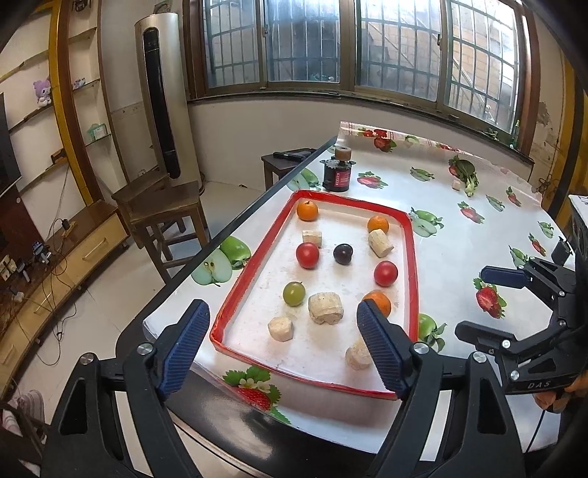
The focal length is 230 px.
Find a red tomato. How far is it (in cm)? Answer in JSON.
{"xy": [307, 253], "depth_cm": 28.7}
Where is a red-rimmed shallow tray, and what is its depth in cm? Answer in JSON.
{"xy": [313, 357], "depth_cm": 20.8}
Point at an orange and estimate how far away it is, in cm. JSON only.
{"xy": [386, 302], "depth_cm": 22.0}
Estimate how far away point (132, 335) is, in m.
0.216
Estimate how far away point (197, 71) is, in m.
1.477
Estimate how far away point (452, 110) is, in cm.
93.7
